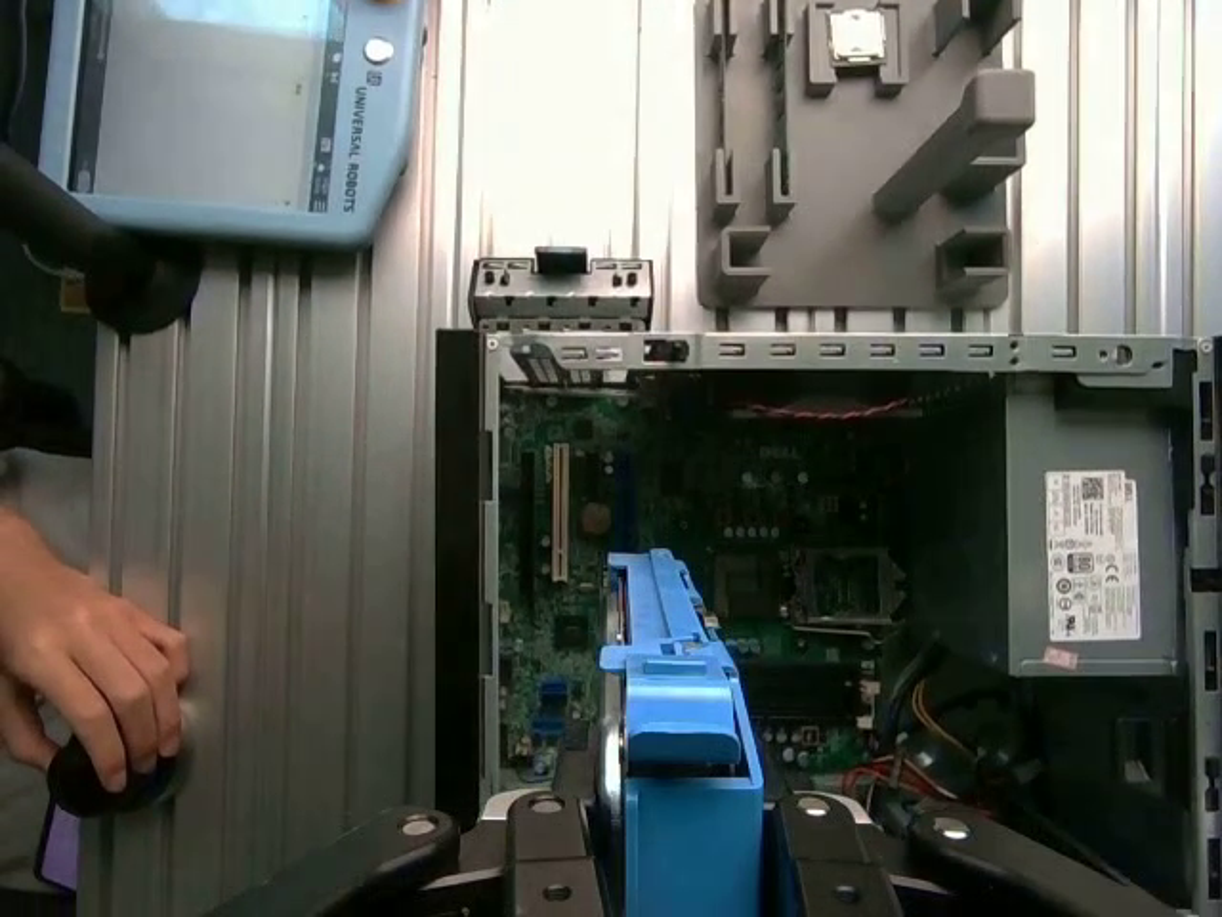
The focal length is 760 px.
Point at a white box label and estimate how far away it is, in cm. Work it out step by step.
Location: (1089, 505)
Edge pixels: (1090, 473), (1095, 641)
Span in the image = √((1095 - 1090)² + (641 - 473)²) = 168 px
Physical span ≈ 7.7 cm
Depth = focal length × physical span / span in the image = 760 × 7.7 / 168 = 34.8 cm
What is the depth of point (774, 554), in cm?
48.0
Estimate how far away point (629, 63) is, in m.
0.507
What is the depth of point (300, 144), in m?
0.471
